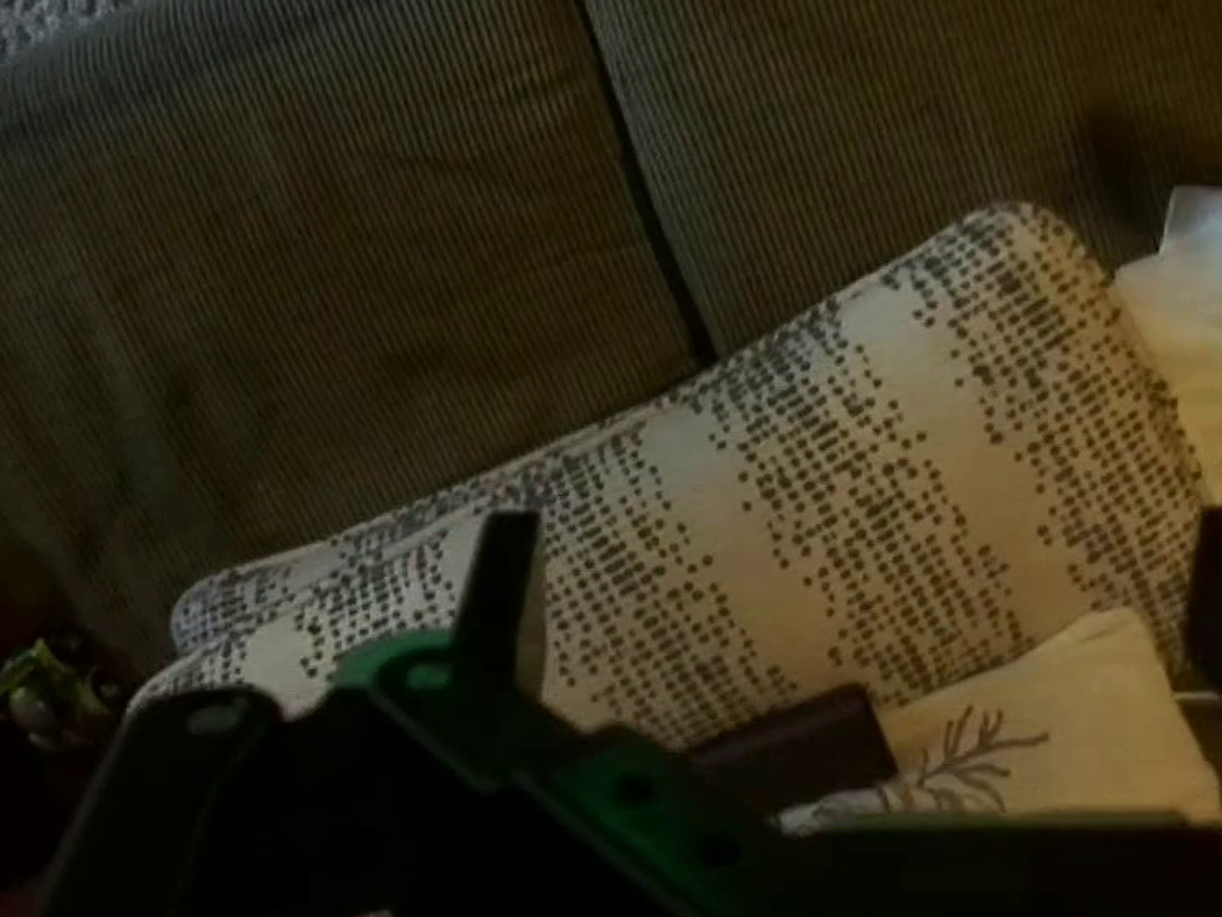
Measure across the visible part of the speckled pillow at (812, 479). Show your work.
Real span ~ 54.4 cm
Edge pixels: (225, 571), (1176, 423)
Span in pixels = sqrt((1176 - 225)**2 + (571 - 423)**2) = 962 px
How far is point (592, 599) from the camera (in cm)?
58.8
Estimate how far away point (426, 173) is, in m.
0.708
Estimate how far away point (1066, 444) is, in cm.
59.0
